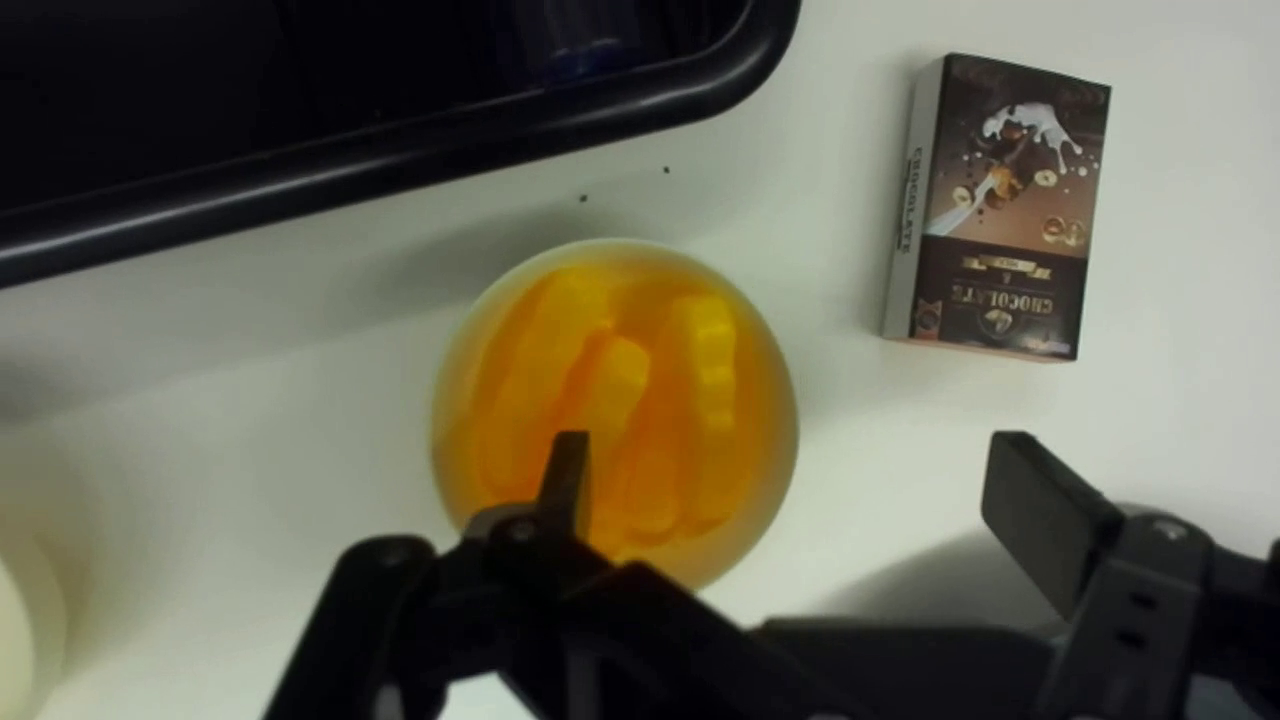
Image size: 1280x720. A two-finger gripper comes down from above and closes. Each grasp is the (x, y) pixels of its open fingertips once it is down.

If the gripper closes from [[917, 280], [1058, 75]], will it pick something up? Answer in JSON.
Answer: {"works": false, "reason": "finger_hits_object"}

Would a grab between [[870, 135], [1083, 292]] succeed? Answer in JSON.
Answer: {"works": true}

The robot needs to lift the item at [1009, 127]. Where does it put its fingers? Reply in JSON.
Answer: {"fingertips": [[862, 143], [1110, 182]]}

